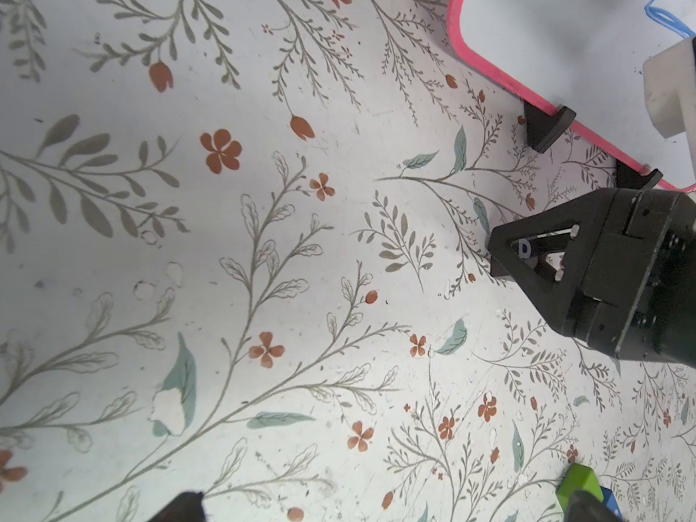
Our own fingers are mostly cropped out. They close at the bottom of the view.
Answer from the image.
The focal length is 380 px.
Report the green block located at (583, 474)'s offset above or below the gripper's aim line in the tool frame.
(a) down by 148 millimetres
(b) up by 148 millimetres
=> (a)
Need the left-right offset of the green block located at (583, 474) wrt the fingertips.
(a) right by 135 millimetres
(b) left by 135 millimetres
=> (a)
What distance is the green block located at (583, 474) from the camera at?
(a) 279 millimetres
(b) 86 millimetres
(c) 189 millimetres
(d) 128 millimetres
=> (a)
